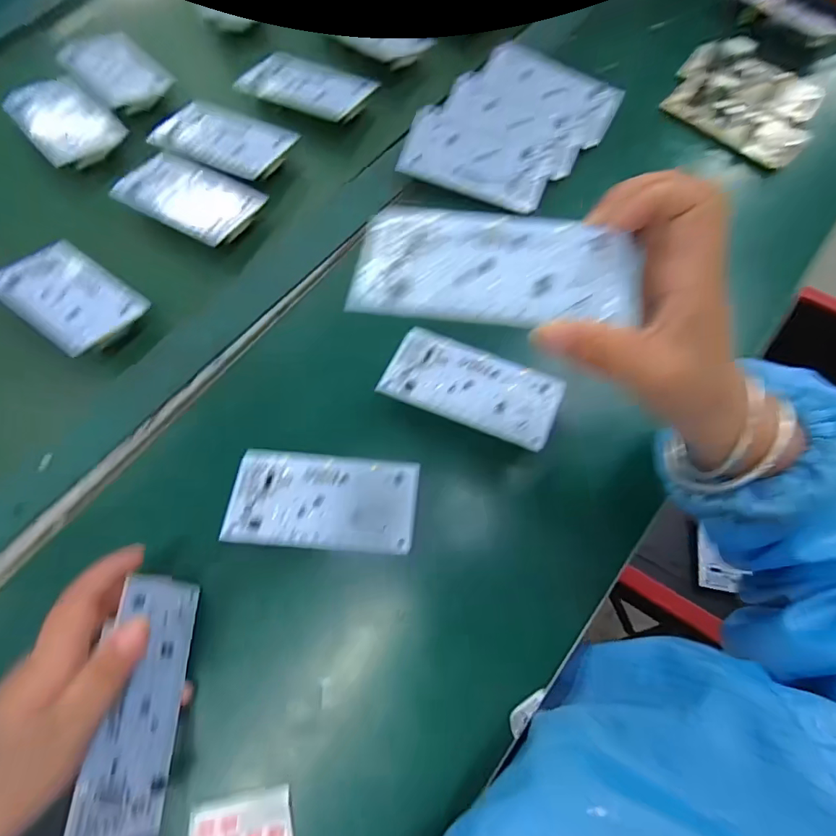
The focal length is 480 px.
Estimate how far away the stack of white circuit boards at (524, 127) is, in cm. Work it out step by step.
Edge pixels: (422, 109), (569, 174)
Actual size ~ 13.8 cm
Size in the image = sqrt((569 - 422)**2 + (174 - 109)**2) = 161 px
Depth = focal length * actual size / size in the image = 480 * 13.8 / 161 = 41.1 cm
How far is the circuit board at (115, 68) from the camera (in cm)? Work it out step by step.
Edge pixels: (73, 39), (152, 107)
Actual size ~ 9.6 cm
Size in the image = sqrt((152 - 73)**2 + (107 - 39)**2) = 104 px
Depth = focal length * actual size / size in the image = 480 * 9.6 / 104 = 44.3 cm
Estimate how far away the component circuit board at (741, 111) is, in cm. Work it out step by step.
Edge pixels: (681, 66), (810, 140)
Actual size ~ 13.3 cm
Size in the image = sqrt((810 - 681)**2 + (140 - 66)**2) = 149 px
Depth = focal length * actual size / size in the image = 480 * 13.3 / 149 = 42.8 cm
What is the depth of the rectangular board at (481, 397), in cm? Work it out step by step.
Edge pixels: (392, 356), (555, 418)
Actual size ~ 11.9 cm
Size in the image = sqrt((555 - 392)**2 + (418 - 356)**2) = 174 px
Depth = focal length * actual size / size in the image = 480 * 11.9 / 174 = 32.8 cm
